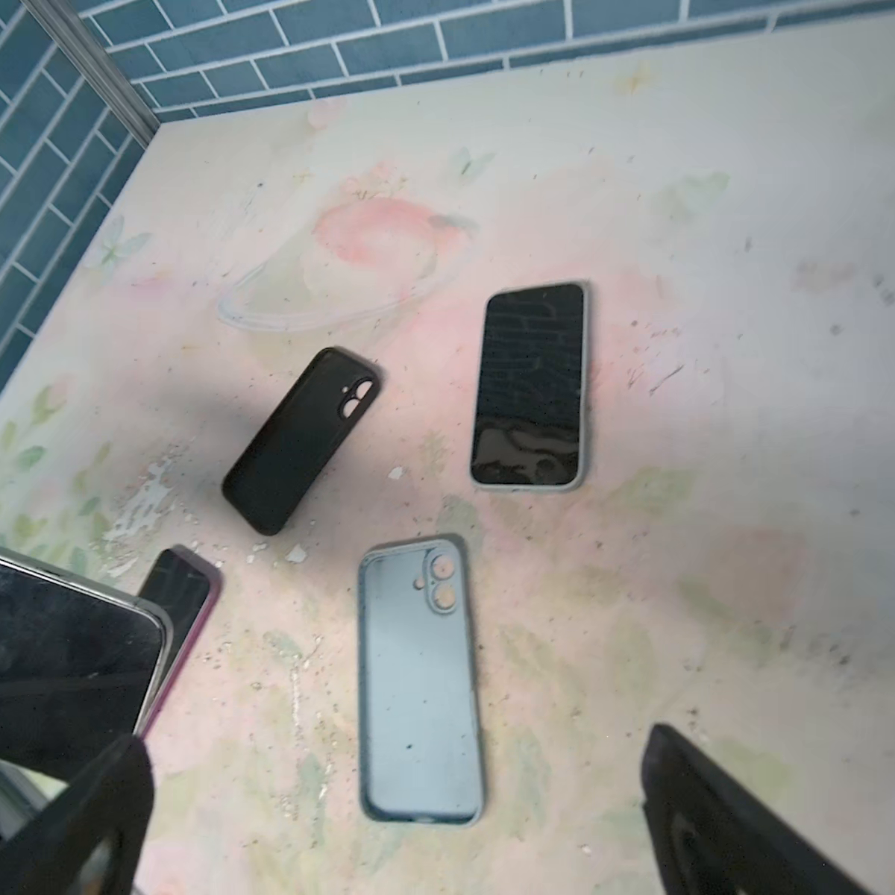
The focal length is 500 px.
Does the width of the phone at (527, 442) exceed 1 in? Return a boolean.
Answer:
True
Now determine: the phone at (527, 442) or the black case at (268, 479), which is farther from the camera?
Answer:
The black case, it's more distant.
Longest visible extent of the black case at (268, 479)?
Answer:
Best guess, 6.1 in.
